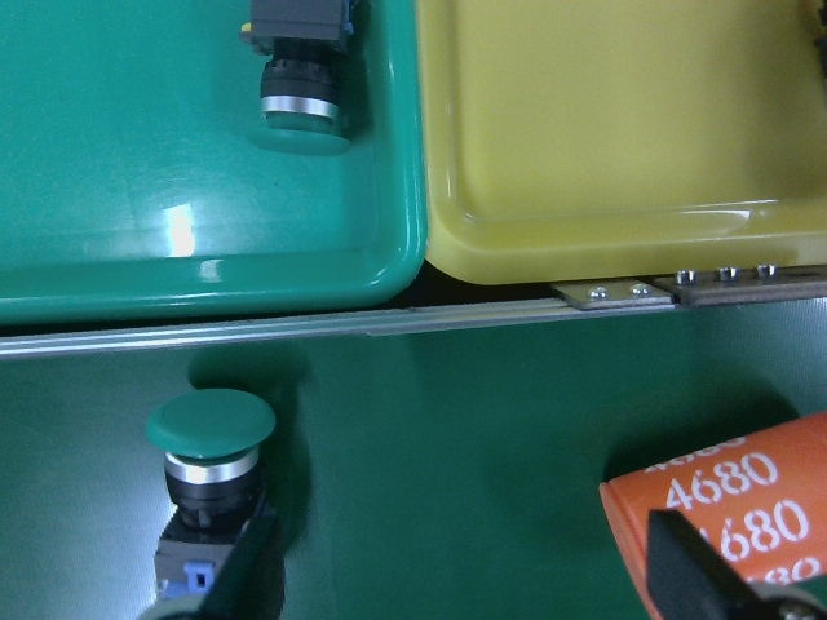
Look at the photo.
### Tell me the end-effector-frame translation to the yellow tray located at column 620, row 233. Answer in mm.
right 71 / up 79 / forward 94

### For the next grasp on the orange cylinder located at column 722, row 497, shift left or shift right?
right

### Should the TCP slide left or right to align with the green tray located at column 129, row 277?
left

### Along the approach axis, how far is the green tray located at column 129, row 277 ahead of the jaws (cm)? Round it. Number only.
10

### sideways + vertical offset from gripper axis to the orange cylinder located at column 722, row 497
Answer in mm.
right 103 / down 20

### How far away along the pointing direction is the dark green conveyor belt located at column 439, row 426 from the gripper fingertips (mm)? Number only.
85

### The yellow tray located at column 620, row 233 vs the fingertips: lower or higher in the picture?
higher

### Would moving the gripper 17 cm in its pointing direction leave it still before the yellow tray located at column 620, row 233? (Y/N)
N

